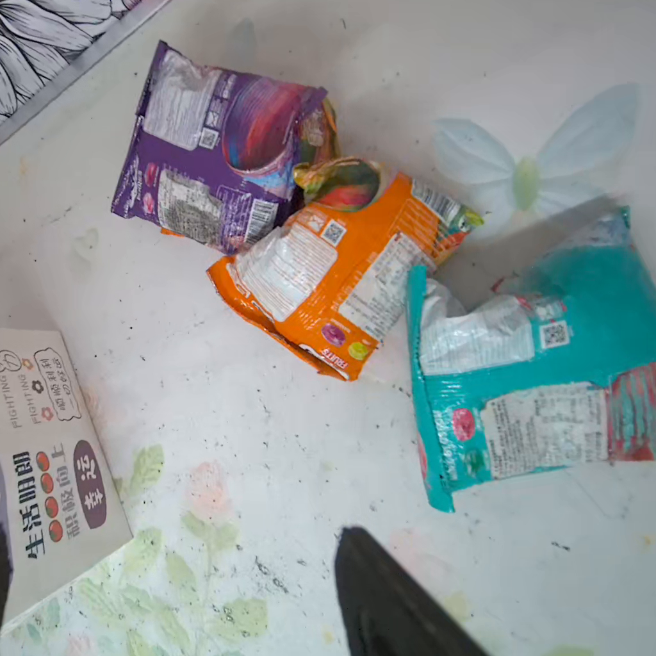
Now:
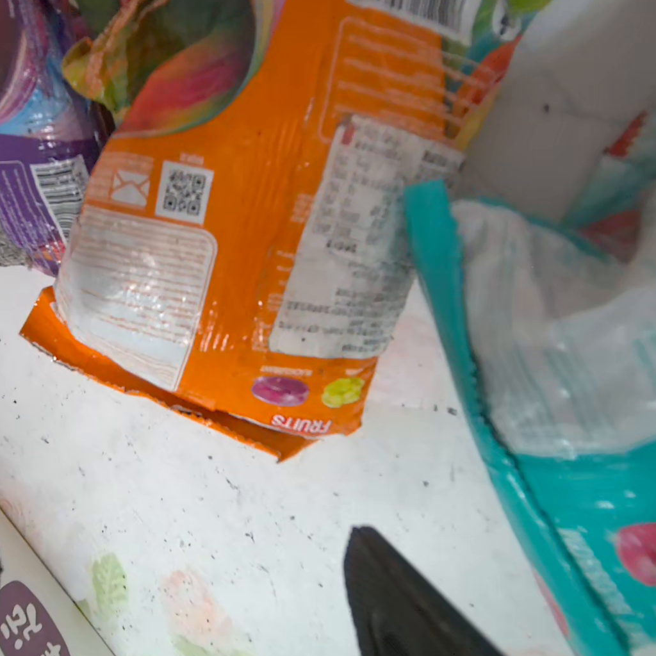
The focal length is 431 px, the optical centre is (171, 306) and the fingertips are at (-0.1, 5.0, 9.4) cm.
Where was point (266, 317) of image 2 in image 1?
[342, 296]
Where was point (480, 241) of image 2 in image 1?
[433, 293]
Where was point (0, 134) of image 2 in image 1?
[250, 181]
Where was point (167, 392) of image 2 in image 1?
[274, 323]
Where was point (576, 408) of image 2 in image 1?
[449, 355]
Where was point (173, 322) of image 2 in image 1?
[305, 282]
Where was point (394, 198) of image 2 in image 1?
[406, 270]
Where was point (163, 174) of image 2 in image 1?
[329, 223]
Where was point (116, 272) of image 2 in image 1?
[294, 251]
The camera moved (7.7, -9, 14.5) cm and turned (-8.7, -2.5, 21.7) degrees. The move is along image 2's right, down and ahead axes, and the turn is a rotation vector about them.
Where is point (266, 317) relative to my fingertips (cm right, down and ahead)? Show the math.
Same point in image 1: (342, 296)
Lens distortion: small
Corrected for the turn = (342, 296) rotated by (8.7, 2.5, -21.7) degrees = (339, 161)
Parallax in y = 161 − 317 = -156 px
Pixels from centre = 161 − 306 = -145 px
Depth = (focal length × move down − pixels from centre × move ahead) / parallax = (431 × (-9) − (-145) × 14.5) / (-156) = (-3879 − (-2102.5)) / (-156) = -1776.5 / (-156) = 11.4 cm
Right of the camera = (x − centre x) × depth / focal length = (266 − 171) × 11.4 / 431 = 2.5 cm
Down from the camera = (y − centre y) × depth / focal length = (317 − 306) × 11.4 / 431 = 0.3 cm
Offset = (right, down, depth) − fingertips = (2.5, 0.3, 11.4) − (-0.1, 5.0, 9.4) = (2.6, -4.7, 2.0) cm
Would closing now pinch that exact spot? no
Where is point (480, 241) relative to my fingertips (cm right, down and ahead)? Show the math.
Same point in image 1: (433, 293)
Lens distortion: small
Corrected for the turn = (433, 293) rotated by (8.7, 2.5, -21.7) degrees = (431, 120)
Parallax in y = 120 − 241 = -121 px
Pixels from centre = 120 − 306 = -186 px
Depth = (focal length × move down − pixels from centre × move ahead) / parallax = (431 × (-9) − (-186) × 14.5) / (-121) = (-3879 − (-2697)) / (-121) = -1182 / (-121) = 9.8 cm
Right of the camera = (x − centre x) × depth / focal length = (480 − 171) × 9.8 / 431 = 7.0 cm
Down from the camera = (y − centre y) × depth / focal length = (241 − 306) × 9.8 / 431 = -1.5 cm
Offset = (right, down, depth) − fingertips = (7.0, -1.5, 9.8) − (-0.1, 5.0, 9.4) = (7.1, -6.5, 0.4) cm
Would closing now pinch that exact spot? no
